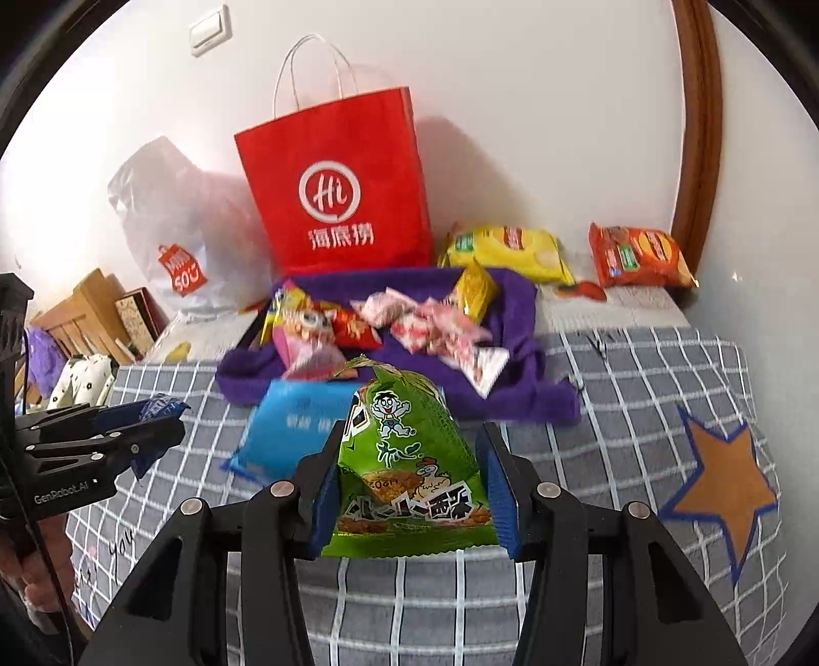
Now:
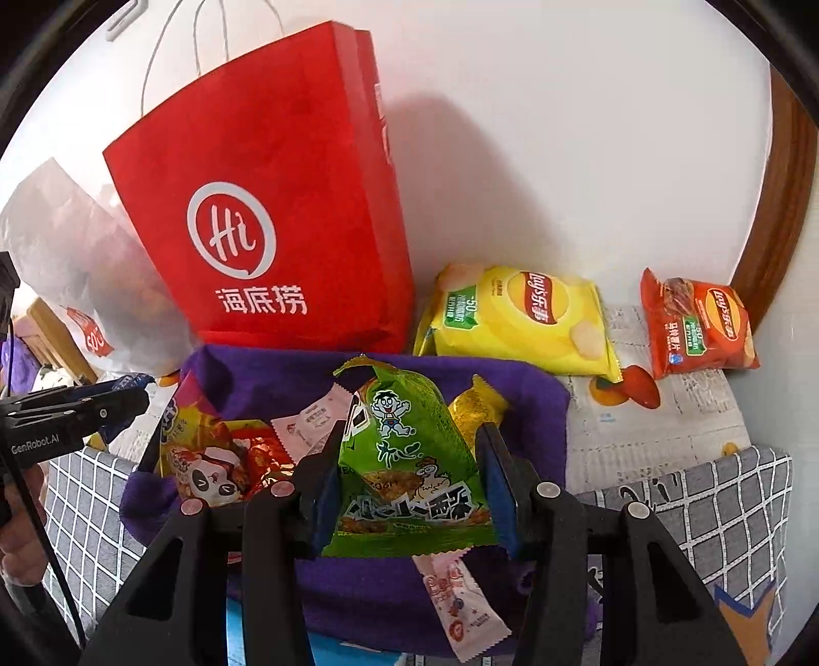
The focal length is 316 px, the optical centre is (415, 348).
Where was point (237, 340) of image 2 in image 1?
[315, 270]
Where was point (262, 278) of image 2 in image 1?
[346, 221]
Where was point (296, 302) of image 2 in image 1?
[367, 235]
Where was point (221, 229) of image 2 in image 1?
[324, 190]
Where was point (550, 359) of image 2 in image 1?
[521, 267]
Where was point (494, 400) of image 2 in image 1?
[485, 276]
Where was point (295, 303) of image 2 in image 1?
[366, 236]
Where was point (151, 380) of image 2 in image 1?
[230, 313]
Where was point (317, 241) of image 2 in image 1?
[384, 196]
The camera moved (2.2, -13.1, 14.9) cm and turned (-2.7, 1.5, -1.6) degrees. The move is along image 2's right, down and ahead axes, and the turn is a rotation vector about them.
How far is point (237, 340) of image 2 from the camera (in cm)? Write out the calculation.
Match in image 1: (315, 270)
Lens distortion: too large to triangulate
Depth: about 27.7 cm
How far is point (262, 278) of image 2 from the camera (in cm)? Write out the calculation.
Match in image 1: (346, 221)
Lens distortion: too large to triangulate
Depth: about 21.7 cm
